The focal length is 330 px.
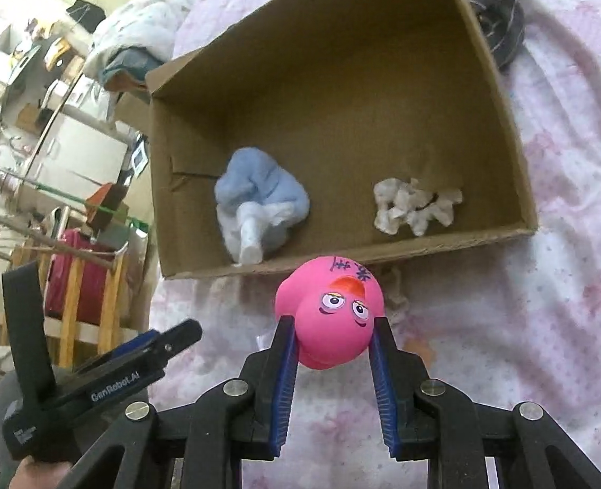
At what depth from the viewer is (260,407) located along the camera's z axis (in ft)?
0.25

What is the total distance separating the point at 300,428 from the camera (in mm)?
224

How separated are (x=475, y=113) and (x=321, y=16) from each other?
135mm

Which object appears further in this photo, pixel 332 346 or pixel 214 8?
pixel 214 8

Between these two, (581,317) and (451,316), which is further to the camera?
(451,316)

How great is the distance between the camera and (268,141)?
0.32m

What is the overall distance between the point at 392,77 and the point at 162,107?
217 mm

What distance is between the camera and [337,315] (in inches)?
4.29

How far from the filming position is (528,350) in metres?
0.14

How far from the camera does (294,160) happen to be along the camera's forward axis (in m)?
0.30

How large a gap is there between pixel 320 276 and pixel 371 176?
0.501 ft

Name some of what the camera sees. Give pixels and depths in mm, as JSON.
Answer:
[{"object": "cardboard box", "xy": [408, 80], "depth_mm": 227}, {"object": "pink toy duck", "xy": [332, 317], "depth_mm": 109}]

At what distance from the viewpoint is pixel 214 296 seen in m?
0.33

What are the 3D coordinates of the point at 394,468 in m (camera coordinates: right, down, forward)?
(0.058, 0.147, 0.170)

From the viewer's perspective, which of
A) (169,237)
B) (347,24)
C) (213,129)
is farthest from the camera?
(213,129)

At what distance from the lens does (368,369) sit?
0.22 m

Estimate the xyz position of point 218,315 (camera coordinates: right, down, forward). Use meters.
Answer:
(-0.084, 0.072, 0.319)

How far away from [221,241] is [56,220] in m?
2.38
